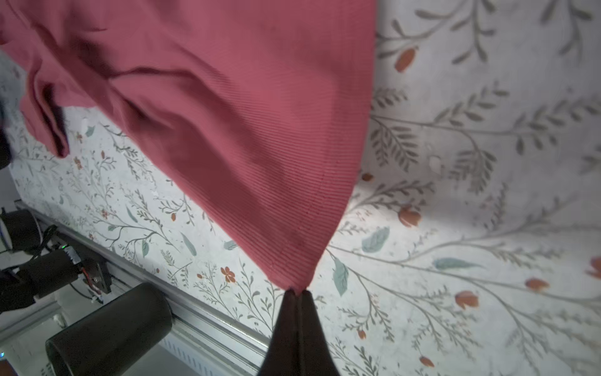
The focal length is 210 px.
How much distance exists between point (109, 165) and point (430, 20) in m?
0.35

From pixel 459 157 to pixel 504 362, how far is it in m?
0.12

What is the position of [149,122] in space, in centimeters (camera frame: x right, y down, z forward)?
(-13.5, -5.3, 19.0)

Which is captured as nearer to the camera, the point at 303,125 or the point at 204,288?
the point at 303,125

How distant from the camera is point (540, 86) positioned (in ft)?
0.29

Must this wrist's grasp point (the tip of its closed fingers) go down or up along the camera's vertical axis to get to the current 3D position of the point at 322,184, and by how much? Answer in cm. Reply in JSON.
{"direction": "up", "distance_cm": 5.1}

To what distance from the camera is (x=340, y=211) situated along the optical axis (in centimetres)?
12.7

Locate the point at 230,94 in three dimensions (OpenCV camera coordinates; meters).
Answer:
(-0.045, -0.056, 0.141)

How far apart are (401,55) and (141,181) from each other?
0.28 m

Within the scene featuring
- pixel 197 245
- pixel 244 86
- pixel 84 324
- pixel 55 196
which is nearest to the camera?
pixel 244 86

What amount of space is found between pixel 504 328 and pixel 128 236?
1.317ft

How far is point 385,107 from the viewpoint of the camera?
116mm

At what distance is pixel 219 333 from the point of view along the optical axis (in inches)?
10.24

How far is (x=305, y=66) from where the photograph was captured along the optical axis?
119mm

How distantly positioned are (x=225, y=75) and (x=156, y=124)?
0.302 ft

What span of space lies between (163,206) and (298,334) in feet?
0.75

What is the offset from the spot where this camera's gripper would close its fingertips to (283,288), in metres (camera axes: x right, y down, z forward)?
(-0.008, 0.002, 0.020)

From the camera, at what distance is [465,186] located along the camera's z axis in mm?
110

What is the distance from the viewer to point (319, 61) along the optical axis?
4.63 inches

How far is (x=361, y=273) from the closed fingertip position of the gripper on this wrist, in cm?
7.2

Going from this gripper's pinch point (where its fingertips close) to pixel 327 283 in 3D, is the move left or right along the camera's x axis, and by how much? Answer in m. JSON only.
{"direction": "right", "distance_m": 0.023}

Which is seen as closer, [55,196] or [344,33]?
[344,33]

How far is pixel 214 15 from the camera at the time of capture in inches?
5.00

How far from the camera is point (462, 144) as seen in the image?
0.11m

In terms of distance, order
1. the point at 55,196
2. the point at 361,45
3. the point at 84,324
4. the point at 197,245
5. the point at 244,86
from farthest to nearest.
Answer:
1. the point at 55,196
2. the point at 84,324
3. the point at 197,245
4. the point at 244,86
5. the point at 361,45

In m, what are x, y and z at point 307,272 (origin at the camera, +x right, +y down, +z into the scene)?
(0.005, 0.045, 0.115)

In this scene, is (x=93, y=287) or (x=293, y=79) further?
(x=93, y=287)
